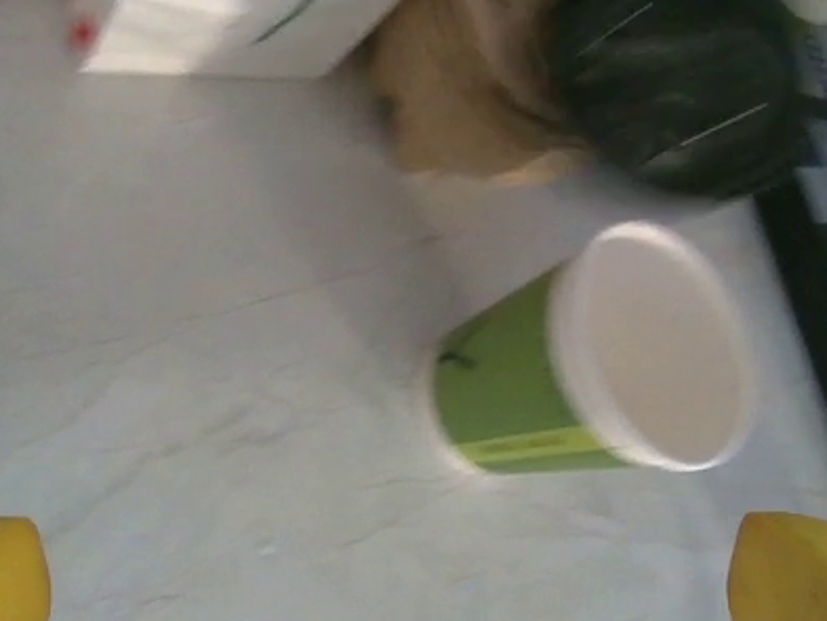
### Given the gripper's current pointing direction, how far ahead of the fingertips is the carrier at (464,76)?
about 24.6 centimetres

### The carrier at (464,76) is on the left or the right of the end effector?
right

